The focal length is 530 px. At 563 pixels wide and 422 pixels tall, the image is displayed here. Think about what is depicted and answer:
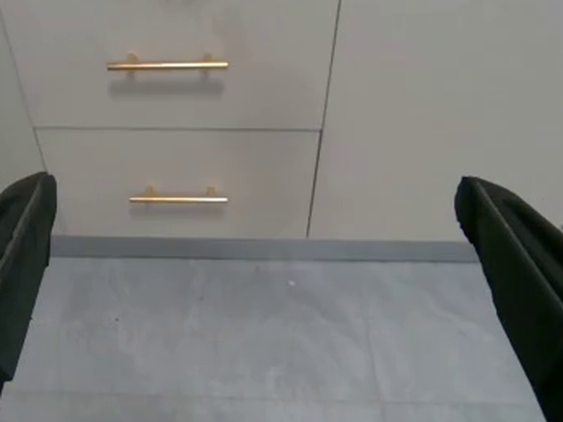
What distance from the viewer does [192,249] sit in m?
0.940

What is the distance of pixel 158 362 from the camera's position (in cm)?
80.1

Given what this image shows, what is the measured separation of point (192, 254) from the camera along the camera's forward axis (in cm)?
95.2

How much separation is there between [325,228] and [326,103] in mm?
235

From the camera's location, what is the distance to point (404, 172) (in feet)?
2.595

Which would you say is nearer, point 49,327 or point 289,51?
point 289,51

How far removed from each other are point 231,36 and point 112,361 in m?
0.515

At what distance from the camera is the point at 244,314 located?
880 millimetres

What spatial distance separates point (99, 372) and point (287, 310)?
1.038 feet

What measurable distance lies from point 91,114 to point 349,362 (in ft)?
1.752

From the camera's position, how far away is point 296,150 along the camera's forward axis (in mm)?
747

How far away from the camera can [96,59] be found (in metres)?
0.632

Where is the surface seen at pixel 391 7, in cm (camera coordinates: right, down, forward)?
(12.4, -23.3, 61.5)

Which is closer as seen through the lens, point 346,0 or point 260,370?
point 346,0

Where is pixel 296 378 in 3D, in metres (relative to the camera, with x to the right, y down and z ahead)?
(0.020, 0.254, 0.809)

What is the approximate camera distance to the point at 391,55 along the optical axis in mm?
658

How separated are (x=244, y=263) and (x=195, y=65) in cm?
42.2

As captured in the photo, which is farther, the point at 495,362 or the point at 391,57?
the point at 495,362

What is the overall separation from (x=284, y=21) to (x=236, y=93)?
11.2 centimetres

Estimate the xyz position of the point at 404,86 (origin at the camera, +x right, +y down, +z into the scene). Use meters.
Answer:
(0.155, -0.158, 0.690)

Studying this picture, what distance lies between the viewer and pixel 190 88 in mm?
668
